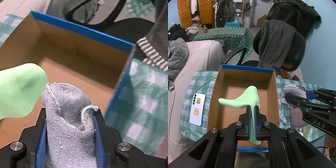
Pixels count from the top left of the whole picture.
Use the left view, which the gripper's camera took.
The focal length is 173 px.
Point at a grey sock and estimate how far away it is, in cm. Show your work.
Pixel: (70, 113)
Opposite edges: (46, 131), (95, 131)
Span in the image = 95 - 46 = 49 px
Physical span: about 2.7 cm
Distance = focal length * physical span / span in the image = 173 * 2.7 / 49 = 9.5 cm
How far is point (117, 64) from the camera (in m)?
0.318
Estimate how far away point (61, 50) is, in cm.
40.6
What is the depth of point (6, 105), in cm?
16.9
